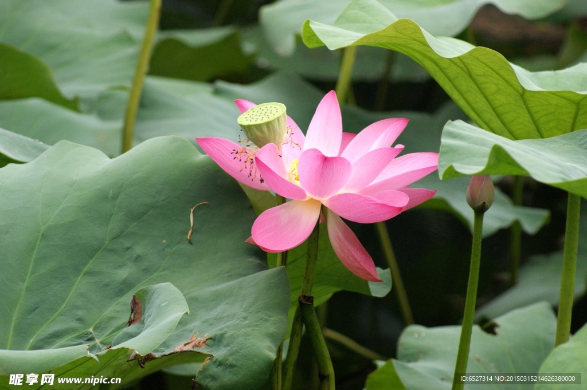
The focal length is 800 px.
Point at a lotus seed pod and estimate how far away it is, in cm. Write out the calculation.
Position in the image: (265, 123)
Edge pixels: (240, 125), (286, 121)
Span in pixels = sqrt((286 - 240)**2 + (125 - 121)**2) = 46 px
Physical span ~ 4.0 cm
Depth = focal length * physical span / span in pixels = 800 * 4.0 / 46 = 69.6 cm
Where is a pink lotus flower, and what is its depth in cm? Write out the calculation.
Position in the image: (328, 180)
Edge pixels: (201, 147), (434, 191)
Span in pixels = sqrt((434 - 201)**2 + (191 - 147)**2) = 237 px
Physical span ~ 21.0 cm
Depth = focal length * physical span / span in pixels = 800 * 21.0 / 237 = 70.9 cm
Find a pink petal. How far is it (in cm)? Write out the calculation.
Position in the image: (367, 206)
Edge pixels: (326, 206), (407, 203)
Span in pixels = sqrt((407 - 326)**2 + (206 - 203)**2) = 81 px
Physical span ~ 6.9 cm
Depth = focal length * physical span / span in pixels = 800 * 6.9 / 81 = 68.1 cm
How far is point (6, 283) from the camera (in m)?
0.743
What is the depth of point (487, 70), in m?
0.803
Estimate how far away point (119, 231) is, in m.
0.773
